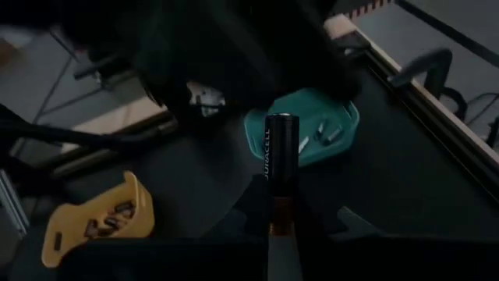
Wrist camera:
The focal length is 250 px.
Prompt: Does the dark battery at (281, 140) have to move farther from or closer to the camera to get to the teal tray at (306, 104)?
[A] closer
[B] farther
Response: [B] farther

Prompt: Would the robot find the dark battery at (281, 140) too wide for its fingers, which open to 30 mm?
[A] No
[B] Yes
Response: [A] No

